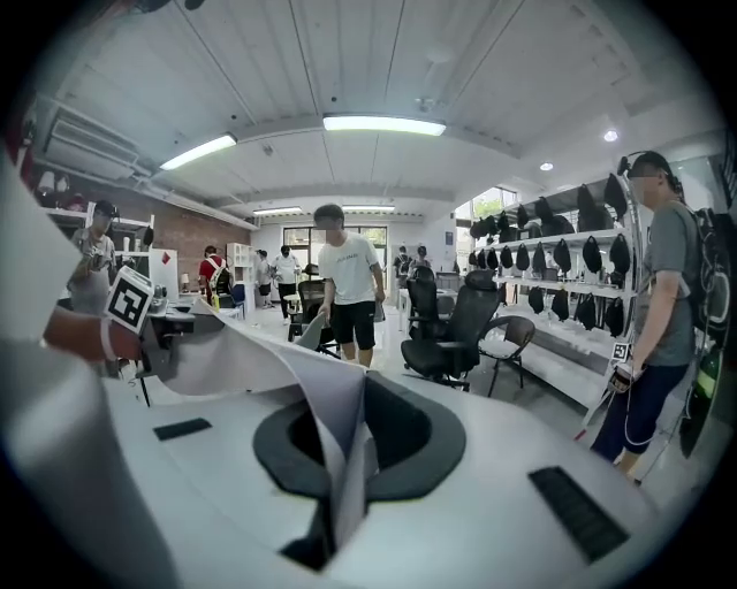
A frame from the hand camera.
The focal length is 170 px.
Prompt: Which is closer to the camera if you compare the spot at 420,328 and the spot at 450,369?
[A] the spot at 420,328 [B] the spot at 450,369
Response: B

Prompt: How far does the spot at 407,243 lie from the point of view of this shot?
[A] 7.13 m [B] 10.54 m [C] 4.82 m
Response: C

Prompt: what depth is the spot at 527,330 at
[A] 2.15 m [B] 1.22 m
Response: B

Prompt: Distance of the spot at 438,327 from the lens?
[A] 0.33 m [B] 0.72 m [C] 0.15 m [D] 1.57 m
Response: D

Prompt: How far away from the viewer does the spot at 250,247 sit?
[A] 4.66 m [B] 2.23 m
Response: A

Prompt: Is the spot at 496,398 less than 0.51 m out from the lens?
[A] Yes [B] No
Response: B

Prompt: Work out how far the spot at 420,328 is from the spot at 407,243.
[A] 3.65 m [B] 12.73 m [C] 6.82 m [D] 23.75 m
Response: A

